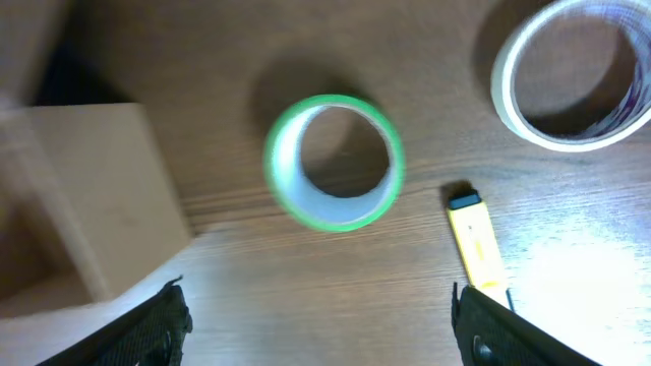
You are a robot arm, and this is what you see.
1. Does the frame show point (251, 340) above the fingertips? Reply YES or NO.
NO.
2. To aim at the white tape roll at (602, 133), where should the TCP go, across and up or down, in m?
Move 0.177 meters to the right and 0.013 meters up.
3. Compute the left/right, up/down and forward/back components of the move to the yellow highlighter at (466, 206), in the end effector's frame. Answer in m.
In the gripper frame, the offset from the fingertips to the yellow highlighter at (466, 206) is 0.103 meters to the right, 0.044 meters down and 0.138 meters forward.
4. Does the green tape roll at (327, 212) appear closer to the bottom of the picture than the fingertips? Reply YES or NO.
NO.
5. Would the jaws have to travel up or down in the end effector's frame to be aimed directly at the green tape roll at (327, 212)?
For pointing at the green tape roll at (327, 212), the required vertical shift in the gripper's frame is down.
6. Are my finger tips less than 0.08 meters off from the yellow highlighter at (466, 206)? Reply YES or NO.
NO
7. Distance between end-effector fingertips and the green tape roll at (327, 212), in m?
roughly 0.145 meters
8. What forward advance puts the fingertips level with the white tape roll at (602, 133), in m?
Roughly 0.131 meters.
